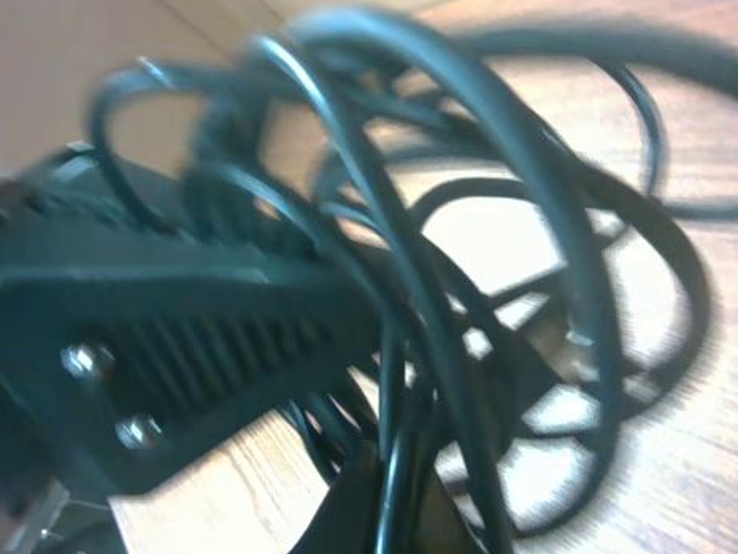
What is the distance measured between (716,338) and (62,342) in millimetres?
307

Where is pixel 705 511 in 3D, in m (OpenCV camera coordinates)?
(0.168, 0.117, 0.247)

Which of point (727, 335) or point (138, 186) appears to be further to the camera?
point (727, 335)

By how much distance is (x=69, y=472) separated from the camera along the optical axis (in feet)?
0.366

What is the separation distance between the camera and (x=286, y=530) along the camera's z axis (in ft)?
1.503

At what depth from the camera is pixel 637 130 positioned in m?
0.367

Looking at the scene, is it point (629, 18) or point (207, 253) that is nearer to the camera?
point (207, 253)

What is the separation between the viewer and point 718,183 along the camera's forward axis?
0.310m

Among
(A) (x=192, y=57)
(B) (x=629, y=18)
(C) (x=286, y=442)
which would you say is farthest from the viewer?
(A) (x=192, y=57)

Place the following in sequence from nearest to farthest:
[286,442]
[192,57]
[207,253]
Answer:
[207,253]
[286,442]
[192,57]

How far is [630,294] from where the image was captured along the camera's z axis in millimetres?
321

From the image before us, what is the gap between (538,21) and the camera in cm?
50.1

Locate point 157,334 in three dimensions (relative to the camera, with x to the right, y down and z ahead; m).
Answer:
(-0.039, 0.011, 0.098)

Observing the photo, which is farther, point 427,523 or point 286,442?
point 286,442

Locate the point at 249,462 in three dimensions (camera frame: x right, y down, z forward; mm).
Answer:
(-123, 193, 539)

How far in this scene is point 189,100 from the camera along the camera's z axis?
0.814 metres

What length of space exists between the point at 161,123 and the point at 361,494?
2.734ft

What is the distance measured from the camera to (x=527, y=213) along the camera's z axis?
1.348 feet

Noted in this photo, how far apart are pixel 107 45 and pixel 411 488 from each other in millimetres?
866

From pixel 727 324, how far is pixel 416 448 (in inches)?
10.61

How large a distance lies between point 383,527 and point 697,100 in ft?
1.278

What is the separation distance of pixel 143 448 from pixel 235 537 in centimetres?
45.9

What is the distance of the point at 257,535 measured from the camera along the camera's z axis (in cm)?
48.2
